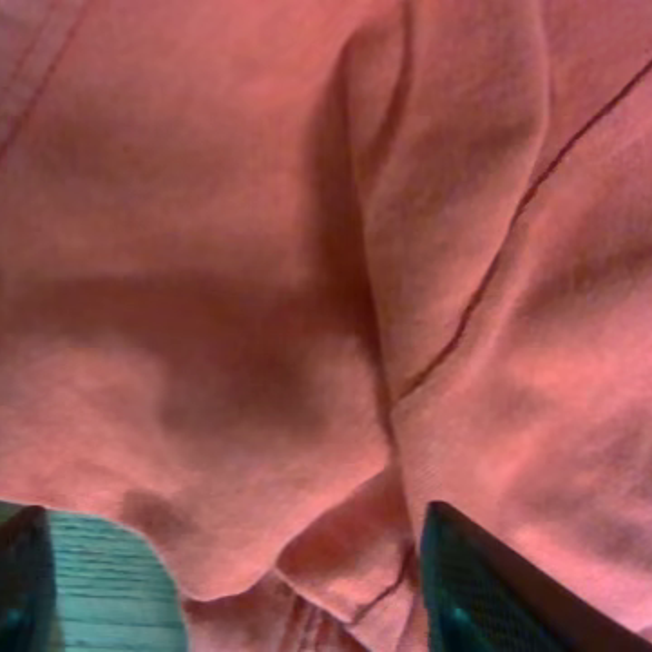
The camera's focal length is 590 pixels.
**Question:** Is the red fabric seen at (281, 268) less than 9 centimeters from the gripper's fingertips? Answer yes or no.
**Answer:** yes

